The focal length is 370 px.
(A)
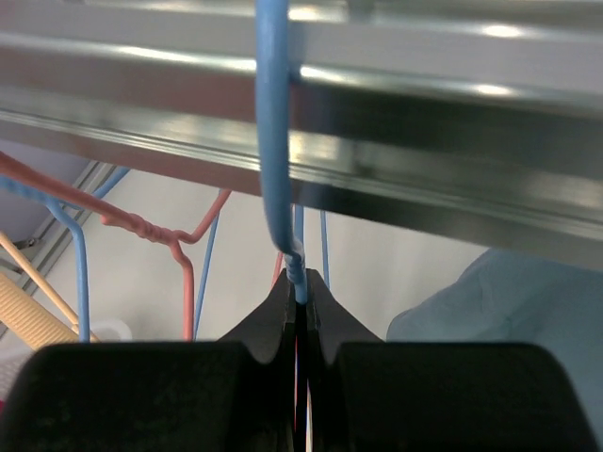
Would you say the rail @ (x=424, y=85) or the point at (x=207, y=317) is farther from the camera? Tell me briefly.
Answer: The point at (x=207, y=317) is further.
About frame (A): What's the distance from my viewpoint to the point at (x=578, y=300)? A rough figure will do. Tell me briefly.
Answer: It's 203 millimetres away.
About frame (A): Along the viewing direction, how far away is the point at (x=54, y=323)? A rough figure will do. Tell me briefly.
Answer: It's roughly 181 millimetres from the lens.
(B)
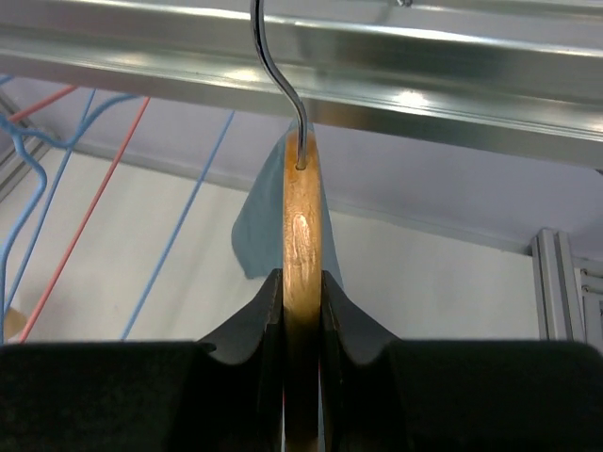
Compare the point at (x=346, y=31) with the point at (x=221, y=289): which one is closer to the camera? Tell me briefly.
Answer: The point at (x=346, y=31) is in front.
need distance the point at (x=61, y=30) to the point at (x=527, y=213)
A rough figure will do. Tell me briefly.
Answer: Looks like 621 millimetres.
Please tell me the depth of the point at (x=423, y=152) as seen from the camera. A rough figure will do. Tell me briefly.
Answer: About 526 millimetres from the camera.
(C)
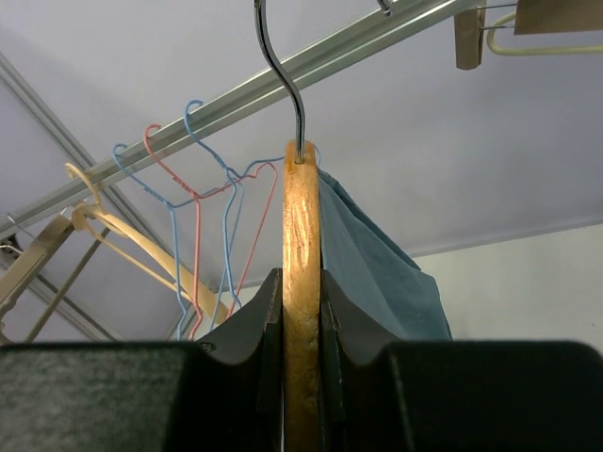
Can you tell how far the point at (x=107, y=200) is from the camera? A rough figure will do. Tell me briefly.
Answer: The depth is 960 millimetres.
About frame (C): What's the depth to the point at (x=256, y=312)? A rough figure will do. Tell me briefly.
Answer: The depth is 98 millimetres.
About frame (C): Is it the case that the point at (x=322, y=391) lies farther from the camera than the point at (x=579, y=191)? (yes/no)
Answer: no
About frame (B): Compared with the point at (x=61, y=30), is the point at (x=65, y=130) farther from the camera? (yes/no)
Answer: yes
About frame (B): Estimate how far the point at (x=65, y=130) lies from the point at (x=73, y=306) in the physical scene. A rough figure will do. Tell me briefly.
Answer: 402 millimetres
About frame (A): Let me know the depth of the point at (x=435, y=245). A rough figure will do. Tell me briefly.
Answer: The point at (x=435, y=245) sits about 576 millimetres away.
